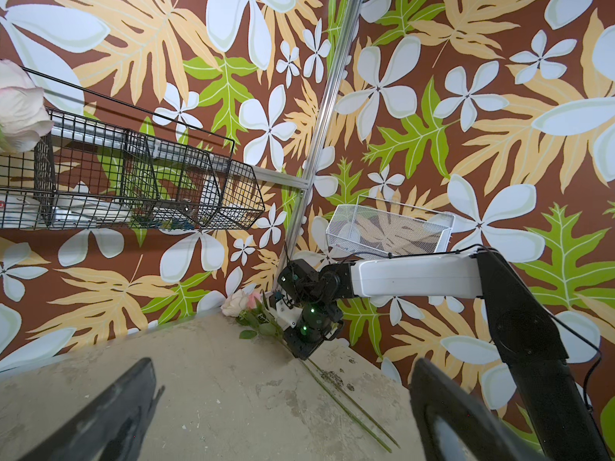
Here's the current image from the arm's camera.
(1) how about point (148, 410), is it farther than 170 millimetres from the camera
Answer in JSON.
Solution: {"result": false}
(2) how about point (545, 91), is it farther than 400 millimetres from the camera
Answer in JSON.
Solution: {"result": true}
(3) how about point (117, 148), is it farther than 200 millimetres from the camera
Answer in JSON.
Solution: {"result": true}
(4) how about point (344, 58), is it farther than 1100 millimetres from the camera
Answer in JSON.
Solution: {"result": false}
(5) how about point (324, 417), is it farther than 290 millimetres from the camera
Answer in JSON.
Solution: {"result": true}
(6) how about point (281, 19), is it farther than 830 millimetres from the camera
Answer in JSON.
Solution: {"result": false}
